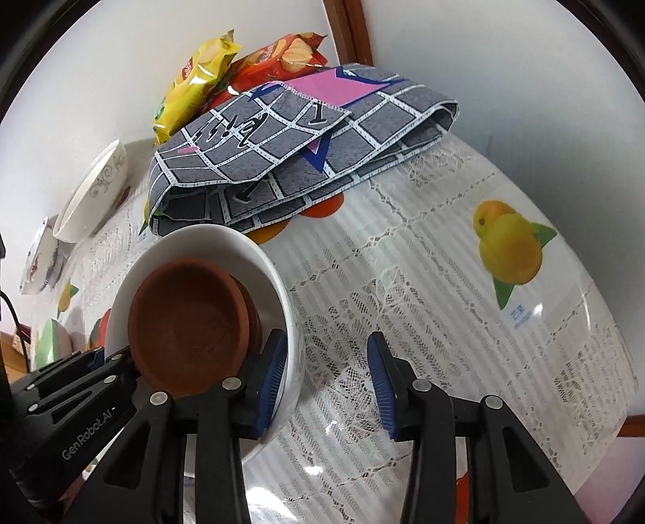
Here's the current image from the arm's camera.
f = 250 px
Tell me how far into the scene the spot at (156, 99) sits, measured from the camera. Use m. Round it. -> Estimated at 0.28 metres.
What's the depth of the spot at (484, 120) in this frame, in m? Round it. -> Around 0.25 metres.
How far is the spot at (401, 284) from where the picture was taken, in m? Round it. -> It's 0.14 metres away.
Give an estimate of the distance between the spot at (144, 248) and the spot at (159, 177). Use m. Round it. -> About 0.11 metres, straight-line.
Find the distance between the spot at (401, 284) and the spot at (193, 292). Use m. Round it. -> ~0.12 metres
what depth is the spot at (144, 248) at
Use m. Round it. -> 0.21 metres, roughly.
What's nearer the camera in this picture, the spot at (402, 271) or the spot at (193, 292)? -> The spot at (193, 292) is closer to the camera.
